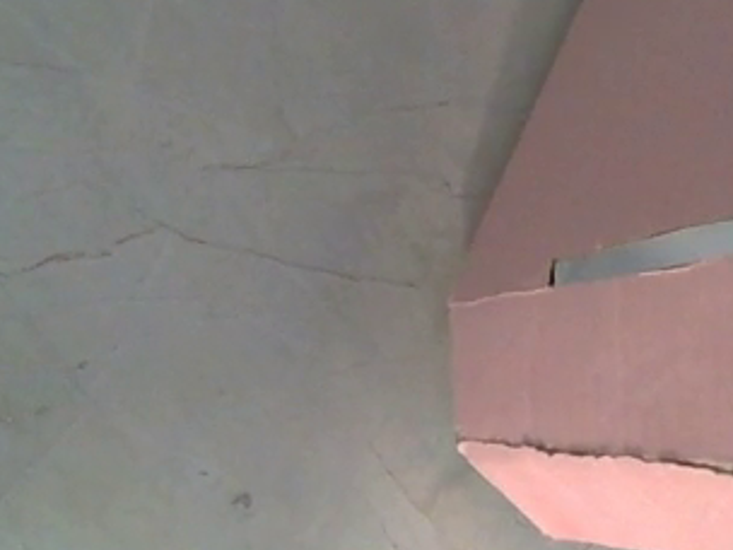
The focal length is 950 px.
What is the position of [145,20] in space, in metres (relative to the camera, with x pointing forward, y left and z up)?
(0.207, 0.047, 0.055)

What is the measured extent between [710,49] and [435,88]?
0.245ft

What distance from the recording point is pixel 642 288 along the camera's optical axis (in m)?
0.155

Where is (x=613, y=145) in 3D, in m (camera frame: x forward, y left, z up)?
(0.185, -0.048, 0.025)

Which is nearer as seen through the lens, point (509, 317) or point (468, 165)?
point (509, 317)

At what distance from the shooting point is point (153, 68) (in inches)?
8.11

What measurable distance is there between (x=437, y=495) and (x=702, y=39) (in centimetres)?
11.2

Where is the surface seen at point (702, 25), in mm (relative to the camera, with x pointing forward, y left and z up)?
(177, -63, 47)

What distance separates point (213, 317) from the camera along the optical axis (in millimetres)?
203

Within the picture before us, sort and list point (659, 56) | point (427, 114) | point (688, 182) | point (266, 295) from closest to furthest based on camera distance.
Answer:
point (688, 182) < point (659, 56) < point (266, 295) < point (427, 114)

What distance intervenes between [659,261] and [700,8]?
59 millimetres

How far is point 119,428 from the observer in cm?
19.3

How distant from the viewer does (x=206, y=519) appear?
197 millimetres

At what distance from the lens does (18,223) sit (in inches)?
7.55

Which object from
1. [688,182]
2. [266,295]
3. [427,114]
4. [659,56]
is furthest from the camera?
[427,114]

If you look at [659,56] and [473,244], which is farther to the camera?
[473,244]

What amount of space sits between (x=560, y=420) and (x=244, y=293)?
74mm

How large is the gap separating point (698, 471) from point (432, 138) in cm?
11.4

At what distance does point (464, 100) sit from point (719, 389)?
116 millimetres

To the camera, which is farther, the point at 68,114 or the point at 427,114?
the point at 427,114

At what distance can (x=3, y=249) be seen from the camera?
0.624ft

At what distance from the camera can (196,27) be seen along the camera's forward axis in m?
0.211

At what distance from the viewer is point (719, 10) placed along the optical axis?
174 millimetres
